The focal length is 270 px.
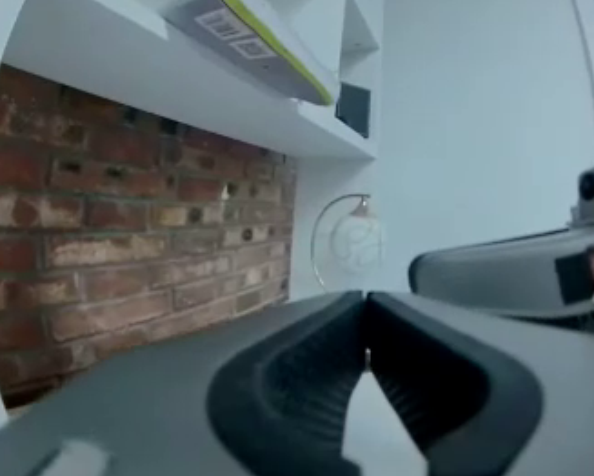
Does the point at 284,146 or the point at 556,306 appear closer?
the point at 556,306

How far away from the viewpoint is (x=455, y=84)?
0.758 m

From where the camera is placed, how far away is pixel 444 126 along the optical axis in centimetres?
80.1

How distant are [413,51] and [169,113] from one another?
914mm

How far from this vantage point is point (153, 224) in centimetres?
52.4

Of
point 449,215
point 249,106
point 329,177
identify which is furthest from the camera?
point 449,215

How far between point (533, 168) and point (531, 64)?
396 millimetres

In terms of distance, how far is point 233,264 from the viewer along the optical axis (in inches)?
28.76

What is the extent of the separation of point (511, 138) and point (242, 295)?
97.5cm

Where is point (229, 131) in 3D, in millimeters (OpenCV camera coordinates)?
(-134, -195, 499)

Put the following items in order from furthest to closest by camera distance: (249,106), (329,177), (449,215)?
(449,215) > (329,177) > (249,106)

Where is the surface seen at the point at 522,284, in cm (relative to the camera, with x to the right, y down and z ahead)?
(8.2, 2.3, 8.5)

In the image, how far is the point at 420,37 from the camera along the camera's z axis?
788 millimetres

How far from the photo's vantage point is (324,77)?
0.251m

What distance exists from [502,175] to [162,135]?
3.173ft

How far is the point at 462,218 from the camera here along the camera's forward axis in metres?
0.815

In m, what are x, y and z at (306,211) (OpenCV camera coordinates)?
(0.025, -0.074, 0.793)

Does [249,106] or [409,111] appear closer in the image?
[249,106]

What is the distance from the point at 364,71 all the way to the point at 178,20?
2.037 ft

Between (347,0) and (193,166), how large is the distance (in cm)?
49.3

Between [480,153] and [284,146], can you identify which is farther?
[480,153]

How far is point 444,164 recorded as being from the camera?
82.0 centimetres

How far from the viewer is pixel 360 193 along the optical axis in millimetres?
707
